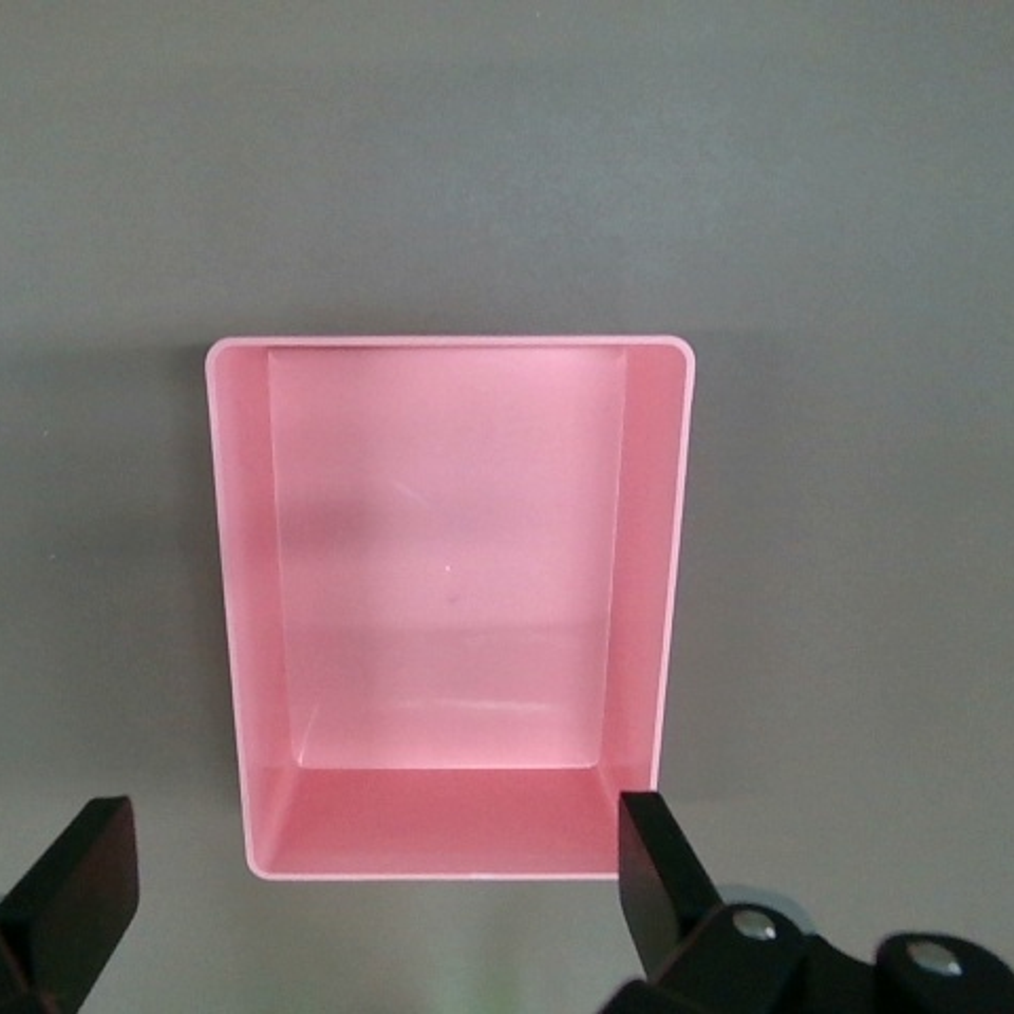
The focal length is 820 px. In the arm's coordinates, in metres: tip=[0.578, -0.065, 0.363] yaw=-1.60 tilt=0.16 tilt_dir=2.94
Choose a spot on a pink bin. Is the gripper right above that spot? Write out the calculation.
Pink bin: at (453, 508)
Going straight down, the gripper lands at: (424, 447)
Offset right in the picture ~ 0.018 m
Offset up in the picture ~ -0.040 m
Picture right, in the arm's axes = (cos(yaw), sin(yaw)) = (cos(-1.60), sin(-1.60)) = (-0.029, -1.000)
Picture up, in the arm's axes = (-sin(yaw), cos(yaw)) = (1.000, -0.029)
Move = offset right * picture right + offset up * picture up = 0.018 * (-0.029, -1.000) + (-0.040) * (1.000, -0.029) = (-0.041, -0.017) m
New position = tip + move = (0.578, -0.065) + (-0.041, -0.017) = (0.537, -0.082) m
Length of the move = sqrt((-0.041)**2 + (-0.017)**2) = 0.044 m
Lined up (within 0.02 m)? 0.044 >= 0.02, so no
